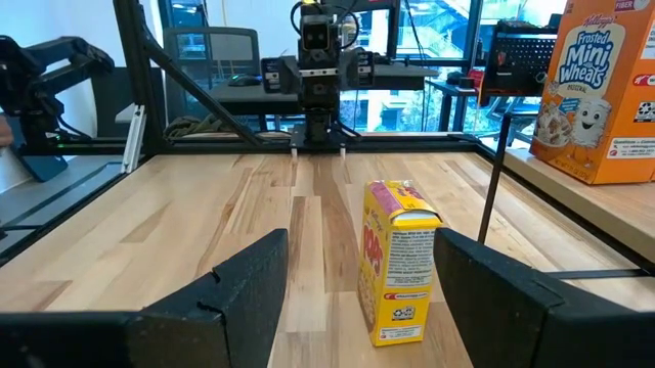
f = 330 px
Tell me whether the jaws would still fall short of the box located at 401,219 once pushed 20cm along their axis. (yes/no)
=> no
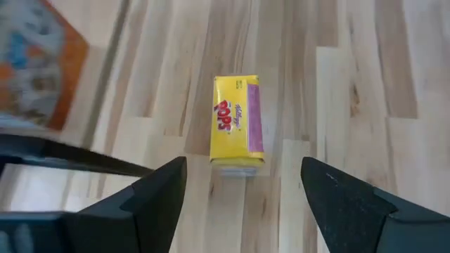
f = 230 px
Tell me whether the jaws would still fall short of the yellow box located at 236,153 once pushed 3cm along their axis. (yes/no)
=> yes
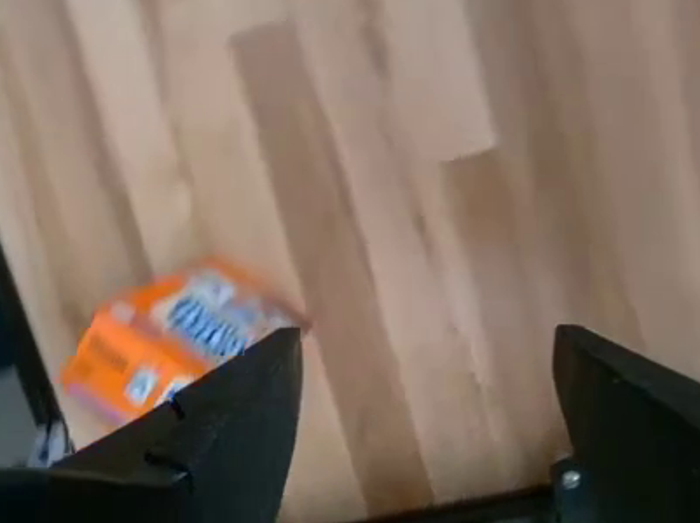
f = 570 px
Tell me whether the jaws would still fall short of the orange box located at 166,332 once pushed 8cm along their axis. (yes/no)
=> yes
